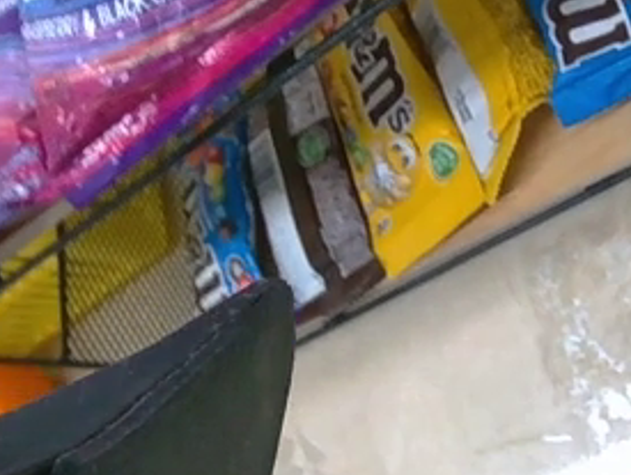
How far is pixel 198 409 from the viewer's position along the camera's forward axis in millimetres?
109

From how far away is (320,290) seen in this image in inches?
16.05

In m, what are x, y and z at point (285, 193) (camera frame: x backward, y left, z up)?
(-0.422, 0.012, 0.020)

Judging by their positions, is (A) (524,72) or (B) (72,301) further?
(B) (72,301)

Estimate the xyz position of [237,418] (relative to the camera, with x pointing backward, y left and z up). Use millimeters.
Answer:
(-124, 10, -24)

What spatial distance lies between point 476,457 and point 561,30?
0.565 ft

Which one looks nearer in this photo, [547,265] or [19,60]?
[19,60]

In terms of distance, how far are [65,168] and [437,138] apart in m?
0.16

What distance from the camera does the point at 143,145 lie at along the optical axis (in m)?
0.23

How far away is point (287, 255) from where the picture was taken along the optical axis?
16.46 inches

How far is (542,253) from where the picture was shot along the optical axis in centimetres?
35.0

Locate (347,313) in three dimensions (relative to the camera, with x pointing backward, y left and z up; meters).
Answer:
(-0.408, -0.015, -0.033)

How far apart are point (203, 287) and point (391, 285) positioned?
103mm

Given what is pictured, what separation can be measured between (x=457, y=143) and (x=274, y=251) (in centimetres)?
11.2

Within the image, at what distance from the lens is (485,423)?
36.0cm

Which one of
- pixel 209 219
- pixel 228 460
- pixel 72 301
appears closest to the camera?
pixel 228 460

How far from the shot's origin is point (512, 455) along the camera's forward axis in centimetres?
34.9

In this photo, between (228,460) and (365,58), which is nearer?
(228,460)

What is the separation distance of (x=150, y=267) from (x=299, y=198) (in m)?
0.15

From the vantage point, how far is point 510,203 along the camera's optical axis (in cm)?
34.5

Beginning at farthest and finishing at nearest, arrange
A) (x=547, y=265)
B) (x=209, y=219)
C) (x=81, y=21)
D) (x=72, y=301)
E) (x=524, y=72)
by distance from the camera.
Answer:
(x=72, y=301)
(x=209, y=219)
(x=547, y=265)
(x=524, y=72)
(x=81, y=21)

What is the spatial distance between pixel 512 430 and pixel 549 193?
94 mm

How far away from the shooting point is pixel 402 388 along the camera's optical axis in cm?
39.6
